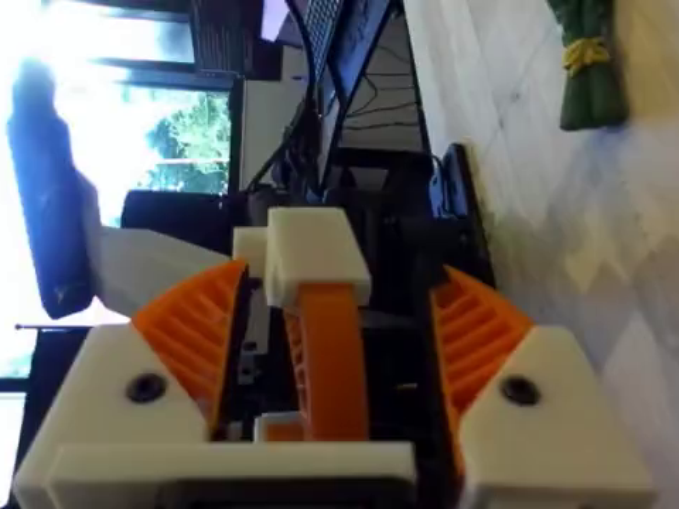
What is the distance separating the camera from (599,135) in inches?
11.41

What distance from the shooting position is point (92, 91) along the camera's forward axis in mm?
3346

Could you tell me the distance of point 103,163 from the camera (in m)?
3.199

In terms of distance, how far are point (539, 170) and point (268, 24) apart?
72.22 inches

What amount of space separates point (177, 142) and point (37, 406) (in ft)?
6.270

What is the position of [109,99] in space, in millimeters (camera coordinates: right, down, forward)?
(-1523, -1028, 3350)

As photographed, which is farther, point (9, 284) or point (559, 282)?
point (9, 284)

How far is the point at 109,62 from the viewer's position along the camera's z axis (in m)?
3.394

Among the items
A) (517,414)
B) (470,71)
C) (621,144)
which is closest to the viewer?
(517,414)

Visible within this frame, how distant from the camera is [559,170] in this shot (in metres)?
0.325

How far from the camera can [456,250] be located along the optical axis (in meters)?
0.424

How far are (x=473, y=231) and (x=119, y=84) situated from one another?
11.637 ft

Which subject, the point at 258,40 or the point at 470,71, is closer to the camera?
the point at 470,71

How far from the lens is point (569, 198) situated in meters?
0.315

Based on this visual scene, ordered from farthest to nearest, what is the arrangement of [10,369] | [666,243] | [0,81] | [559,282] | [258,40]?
[0,81], [10,369], [258,40], [559,282], [666,243]

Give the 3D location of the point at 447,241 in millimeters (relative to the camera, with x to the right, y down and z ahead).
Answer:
(88, -11, 424)

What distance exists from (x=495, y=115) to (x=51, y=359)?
216.0 centimetres

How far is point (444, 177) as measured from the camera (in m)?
0.486

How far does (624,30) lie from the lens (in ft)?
0.890

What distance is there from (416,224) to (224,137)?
315.8 cm

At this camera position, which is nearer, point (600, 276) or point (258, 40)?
point (600, 276)

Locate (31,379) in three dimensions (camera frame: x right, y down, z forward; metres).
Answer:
(-1.223, 0.498, 2.012)

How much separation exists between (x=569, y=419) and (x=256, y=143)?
3.094 m
